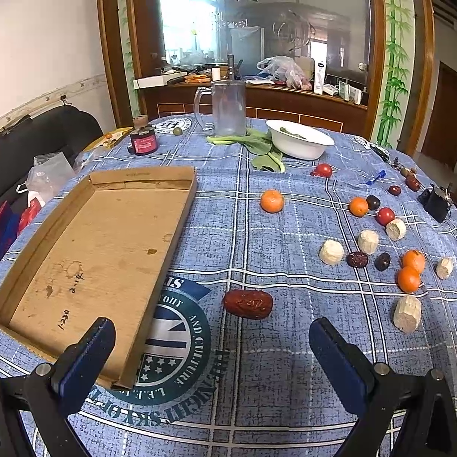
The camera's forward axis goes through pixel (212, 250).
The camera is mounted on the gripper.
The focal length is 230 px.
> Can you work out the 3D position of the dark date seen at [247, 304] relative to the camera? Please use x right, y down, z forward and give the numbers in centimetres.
(3.1, 4.6, 19.5)
